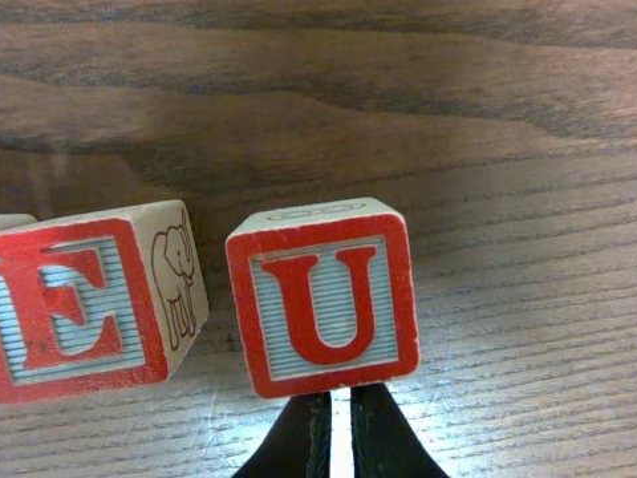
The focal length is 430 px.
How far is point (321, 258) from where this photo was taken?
6.9 cm

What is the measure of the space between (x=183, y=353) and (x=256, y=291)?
2.2cm

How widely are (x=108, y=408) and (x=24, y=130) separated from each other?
0.07m

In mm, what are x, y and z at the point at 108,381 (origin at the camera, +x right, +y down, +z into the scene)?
(-35, 24, 73)

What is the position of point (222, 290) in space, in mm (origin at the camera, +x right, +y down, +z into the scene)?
(-22, 12, 102)

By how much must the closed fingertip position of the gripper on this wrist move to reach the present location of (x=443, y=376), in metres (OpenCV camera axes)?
(0.029, 0.001, 0.013)

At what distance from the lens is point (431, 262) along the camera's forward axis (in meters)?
0.10

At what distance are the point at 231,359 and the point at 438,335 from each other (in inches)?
2.01

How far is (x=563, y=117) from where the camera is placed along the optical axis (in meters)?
0.10

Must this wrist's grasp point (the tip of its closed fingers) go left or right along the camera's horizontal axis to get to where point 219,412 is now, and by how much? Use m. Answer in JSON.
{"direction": "left", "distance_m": 0.028}

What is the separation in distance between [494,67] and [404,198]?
35 millimetres

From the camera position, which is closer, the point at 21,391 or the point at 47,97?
the point at 21,391

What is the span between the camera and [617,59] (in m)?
0.10

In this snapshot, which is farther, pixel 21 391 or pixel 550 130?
pixel 550 130

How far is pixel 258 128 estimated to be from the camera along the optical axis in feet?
0.32

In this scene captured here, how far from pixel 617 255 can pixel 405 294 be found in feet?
0.23

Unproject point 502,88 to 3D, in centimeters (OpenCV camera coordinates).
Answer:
(4.2, -3.4, 9.6)

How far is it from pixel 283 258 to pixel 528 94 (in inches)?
2.75

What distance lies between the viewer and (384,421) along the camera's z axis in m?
0.07

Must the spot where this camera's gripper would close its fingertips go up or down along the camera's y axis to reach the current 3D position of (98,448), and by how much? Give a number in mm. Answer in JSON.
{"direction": "down", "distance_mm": 18}

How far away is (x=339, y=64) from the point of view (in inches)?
3.69

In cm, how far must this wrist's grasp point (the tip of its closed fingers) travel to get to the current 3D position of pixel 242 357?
2.5

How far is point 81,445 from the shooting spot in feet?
0.36

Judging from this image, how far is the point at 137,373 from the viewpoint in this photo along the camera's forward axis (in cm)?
7.3
